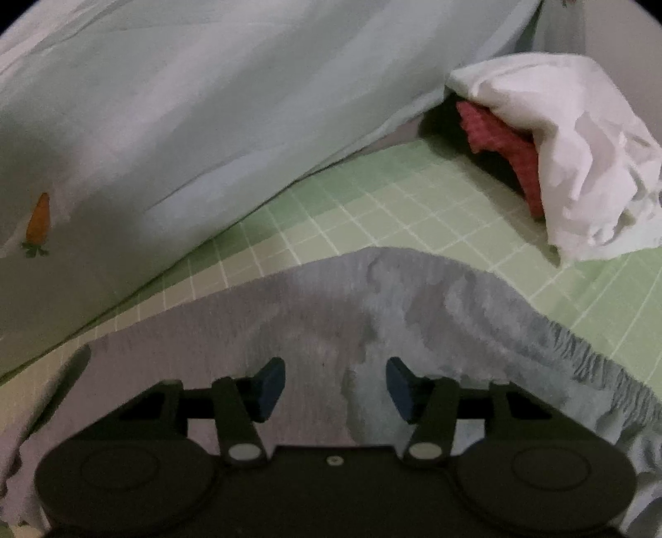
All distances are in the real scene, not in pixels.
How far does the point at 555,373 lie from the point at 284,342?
0.208 meters

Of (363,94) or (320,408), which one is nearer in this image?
(320,408)

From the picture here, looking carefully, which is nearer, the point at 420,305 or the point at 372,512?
the point at 372,512

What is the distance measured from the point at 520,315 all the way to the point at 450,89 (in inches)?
13.91

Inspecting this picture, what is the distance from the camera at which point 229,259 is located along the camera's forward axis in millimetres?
325

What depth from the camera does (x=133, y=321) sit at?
29.0 cm

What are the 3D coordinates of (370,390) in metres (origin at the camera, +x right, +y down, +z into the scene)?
(0.023, 0.071, 0.210)

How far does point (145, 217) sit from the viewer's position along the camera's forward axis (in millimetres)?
254

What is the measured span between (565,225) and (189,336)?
1.203 feet

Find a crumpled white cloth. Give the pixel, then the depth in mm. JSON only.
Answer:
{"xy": [571, 157], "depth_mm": 208}

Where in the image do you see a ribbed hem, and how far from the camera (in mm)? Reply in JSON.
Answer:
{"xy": [583, 356], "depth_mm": 170}

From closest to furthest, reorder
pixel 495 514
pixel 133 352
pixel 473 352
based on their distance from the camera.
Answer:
pixel 495 514 → pixel 473 352 → pixel 133 352

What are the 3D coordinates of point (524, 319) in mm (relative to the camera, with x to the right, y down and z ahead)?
(130, 21, 188)

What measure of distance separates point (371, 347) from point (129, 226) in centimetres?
25.3

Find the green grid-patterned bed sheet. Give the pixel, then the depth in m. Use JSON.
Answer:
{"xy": [414, 215], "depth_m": 0.324}

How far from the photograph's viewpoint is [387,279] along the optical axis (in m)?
0.274

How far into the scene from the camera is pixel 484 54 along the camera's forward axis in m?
0.310

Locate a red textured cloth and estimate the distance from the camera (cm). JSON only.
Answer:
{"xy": [501, 141], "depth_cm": 29.9}

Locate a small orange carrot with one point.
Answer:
[39,222]

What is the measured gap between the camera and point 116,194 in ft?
0.706

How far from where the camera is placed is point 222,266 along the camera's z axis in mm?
319

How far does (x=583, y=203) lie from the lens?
0.666 feet
